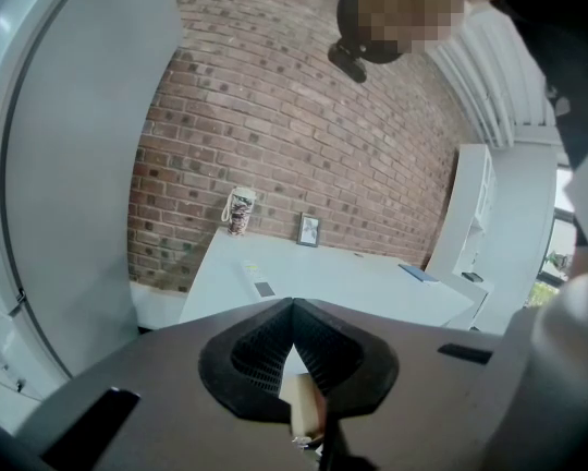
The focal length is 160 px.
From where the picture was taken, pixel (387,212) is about 95 centimetres away.
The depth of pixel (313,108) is 61 centimetres.
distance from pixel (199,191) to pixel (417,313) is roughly 88 centimetres
